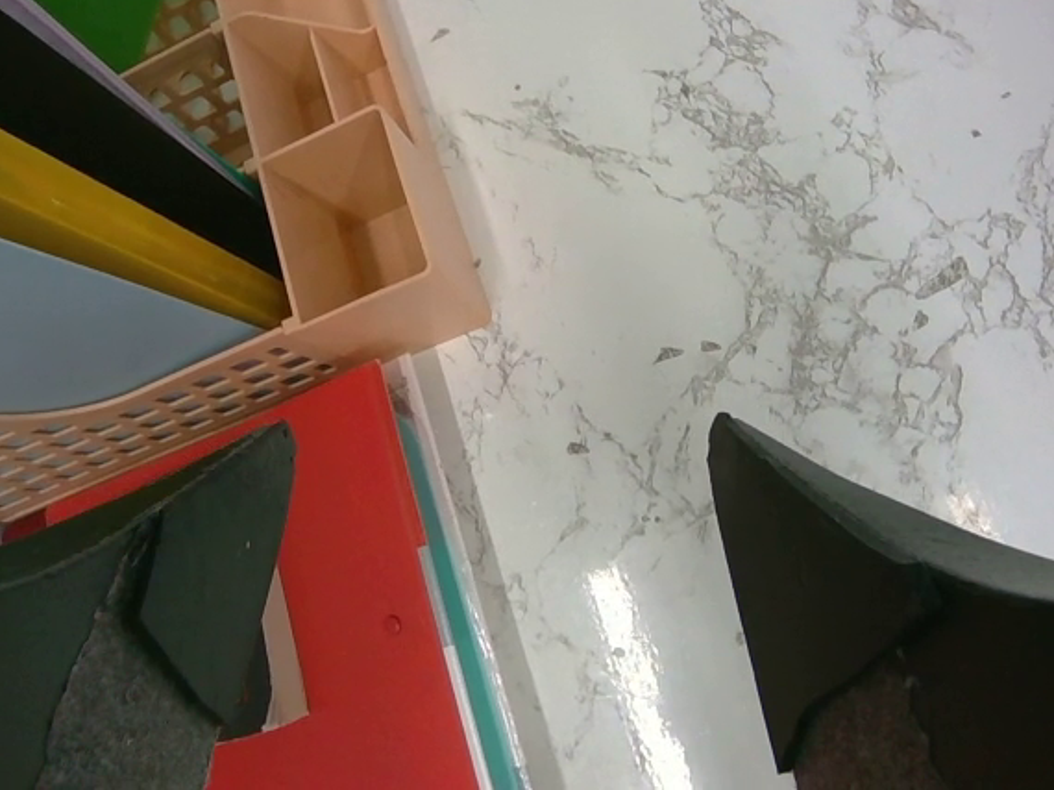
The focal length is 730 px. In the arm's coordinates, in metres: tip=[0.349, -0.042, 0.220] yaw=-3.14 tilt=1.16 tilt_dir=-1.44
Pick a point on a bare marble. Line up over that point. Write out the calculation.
Bare marble: pixel (764, 143)
Spot straight below the gripper: (627, 495)
Error right in the image ~ 0.076 m
Error up in the image ~ 0.168 m
Image right, in the arm's axes = (cos(yaw), sin(yaw)) = (cos(-3.14), sin(-3.14)) = (-1.000, -0.002)
Image up, in the arm's axes = (-sin(yaw), cos(yaw)) = (0.002, -1.000)
Move = error right * image right + error up * image up = 0.076 * (-1.000, -0.002) + 0.168 * (0.002, -1.000) = (-0.076, -0.168) m
New position = tip + move = (0.349, -0.042) + (-0.076, -0.168) = (0.273, -0.210) m
Distance to move = sqrt((-0.076)**2 + (-0.168)**2) = 0.184 m
Already lined up (within 0.02 m)? 0.184 >= 0.02, so no
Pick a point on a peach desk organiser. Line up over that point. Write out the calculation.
Peach desk organiser: pixel (337, 258)
Spot straight below the gripper: (627, 495)
Error right in the image ~ -0.134 m
Error up in the image ~ 0.117 m
Image right, in the arm's axes = (cos(yaw), sin(yaw)) = (cos(-3.14), sin(-3.14)) = (-1.000, -0.002)
Image up, in the arm's axes = (-sin(yaw), cos(yaw)) = (0.002, -1.000)
Move = error right * image right + error up * image up = -0.134 * (-1.000, -0.002) + 0.117 * (0.002, -1.000) = (0.134, -0.117) m
New position = tip + move = (0.349, -0.042) + (0.134, -0.117) = (0.483, -0.159) m
Distance to move = sqrt(0.134**2 + (-0.117)**2) = 0.178 m
Already lined up (within 0.02 m)? 0.178 >= 0.02, so no
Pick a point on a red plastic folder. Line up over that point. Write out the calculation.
Red plastic folder: pixel (381, 729)
Spot straight below the gripper: (627, 495)
Error right in the image ~ -0.103 m
Error up in the image ~ -0.099 m
Image right, in the arm's axes = (cos(yaw), sin(yaw)) = (cos(-3.14), sin(-3.14)) = (-1.000, -0.002)
Image up, in the arm's axes = (-sin(yaw), cos(yaw)) = (0.002, -1.000)
Move = error right * image right + error up * image up = -0.103 * (-1.000, -0.002) + (-0.099) * (0.002, -1.000) = (0.103, 0.099) m
New position = tip + move = (0.349, -0.042) + (0.103, 0.099) = (0.452, 0.057) m
Distance to move = sqrt(0.103**2 + 0.099**2) = 0.143 m
Already lined up (within 0.02 m)? 0.143 >= 0.02, so no
